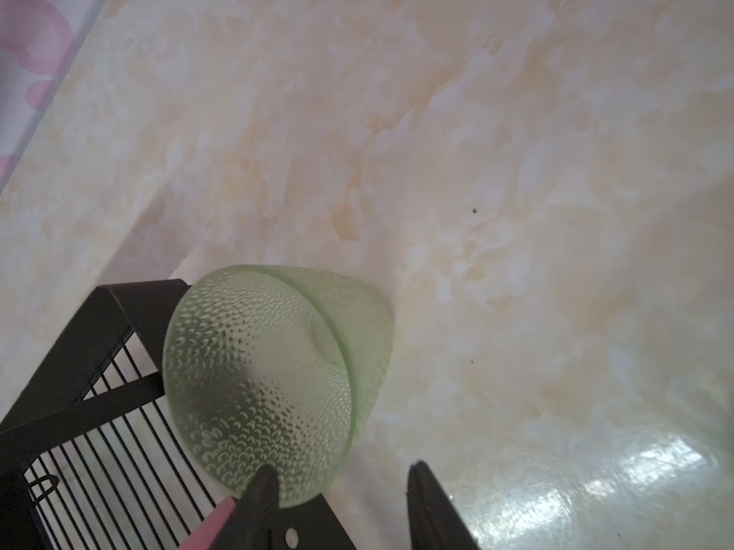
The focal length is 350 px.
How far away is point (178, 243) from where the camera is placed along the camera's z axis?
0.792ft

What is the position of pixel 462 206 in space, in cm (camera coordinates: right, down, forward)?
(4.8, -3.2, 18.2)

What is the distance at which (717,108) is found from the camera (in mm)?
151

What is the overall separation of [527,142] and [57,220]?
14.36 inches

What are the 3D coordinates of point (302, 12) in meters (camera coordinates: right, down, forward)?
(-0.038, -0.142, 0.202)

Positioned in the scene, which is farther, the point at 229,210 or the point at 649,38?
the point at 229,210

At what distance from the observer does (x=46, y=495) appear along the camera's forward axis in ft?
0.955

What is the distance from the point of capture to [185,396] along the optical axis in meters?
0.124

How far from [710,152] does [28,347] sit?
0.508m

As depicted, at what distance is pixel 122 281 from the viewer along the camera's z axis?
262 mm

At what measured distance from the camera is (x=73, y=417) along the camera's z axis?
12.4cm

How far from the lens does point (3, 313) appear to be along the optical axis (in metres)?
0.319

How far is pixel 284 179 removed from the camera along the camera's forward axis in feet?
0.696

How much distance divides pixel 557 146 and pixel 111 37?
1.024 feet

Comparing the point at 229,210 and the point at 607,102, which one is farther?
the point at 229,210

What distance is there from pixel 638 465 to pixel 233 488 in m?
0.179

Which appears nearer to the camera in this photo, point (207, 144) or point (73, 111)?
point (207, 144)
